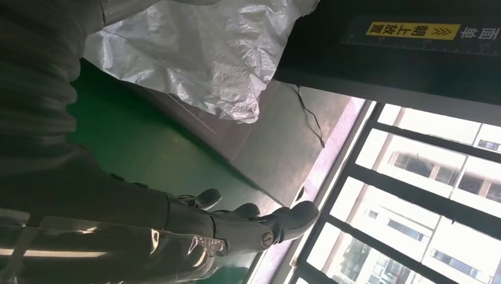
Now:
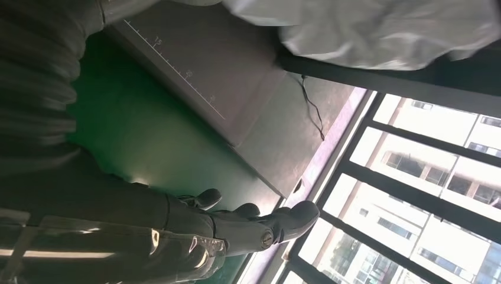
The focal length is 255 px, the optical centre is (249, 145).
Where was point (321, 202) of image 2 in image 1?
[327, 205]
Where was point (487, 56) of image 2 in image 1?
[478, 64]
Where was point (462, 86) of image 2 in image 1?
[454, 95]
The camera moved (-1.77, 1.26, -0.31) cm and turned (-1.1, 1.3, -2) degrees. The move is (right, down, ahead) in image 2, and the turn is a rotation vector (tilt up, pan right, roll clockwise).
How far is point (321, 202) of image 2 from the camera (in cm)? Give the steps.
Match in image 1: (327, 205)
Lens distortion: small
Corrected for the turn = (327, 205) rotated by (1.1, -1.3, 2) degrees = (318, 202)
Disparity in x = 318 - 321 = -3 px, too small to triangulate
Depth by eye ~ 256.9 cm
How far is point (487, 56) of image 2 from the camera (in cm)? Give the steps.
Match in image 1: (478, 64)
Lens distortion: small
Corrected for the turn = (478, 64) rotated by (1.1, -1.3, 2) degrees = (472, 68)
Disparity in x = 472 - 487 = -15 px
Pixels from centre = 472 - 249 = 223 px
Depth = (focal length * move right - pixels from centre * move ahead) / disparity = (255 * (-1.77) - 223 * (-0.31)) / (-15) = (-451.35 - (-69.13)) / (-15) = -382.22 / (-15) = 25.5 cm
